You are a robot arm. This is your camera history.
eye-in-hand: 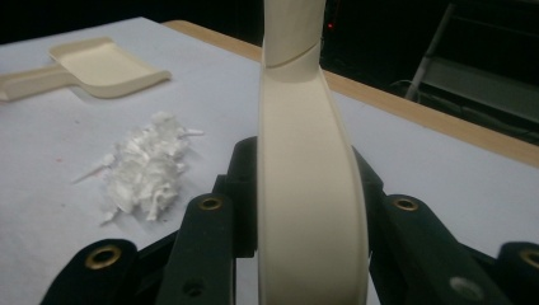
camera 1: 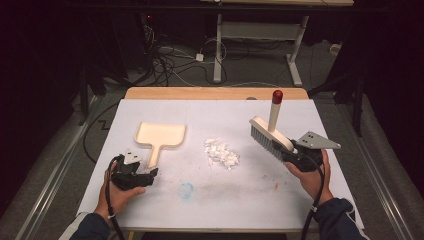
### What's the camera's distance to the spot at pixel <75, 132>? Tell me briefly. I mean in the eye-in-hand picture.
Roughly 28.9cm from the viewpoint.

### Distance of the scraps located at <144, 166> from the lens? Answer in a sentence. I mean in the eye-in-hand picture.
Its depth is about 22.9cm.

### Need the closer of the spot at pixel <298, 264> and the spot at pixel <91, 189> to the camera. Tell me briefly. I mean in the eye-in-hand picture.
Looks like the spot at pixel <298, 264>.

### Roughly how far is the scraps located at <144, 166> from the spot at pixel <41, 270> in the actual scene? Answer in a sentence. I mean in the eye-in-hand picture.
It's about 9.3cm.

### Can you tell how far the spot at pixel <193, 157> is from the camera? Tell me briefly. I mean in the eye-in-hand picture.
About 27.5cm from the camera.

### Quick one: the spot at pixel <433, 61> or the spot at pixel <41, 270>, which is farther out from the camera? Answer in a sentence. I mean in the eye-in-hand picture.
The spot at pixel <433, 61>, it's more distant.

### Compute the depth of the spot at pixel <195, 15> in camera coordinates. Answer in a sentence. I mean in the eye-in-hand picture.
The depth is 127.1cm.

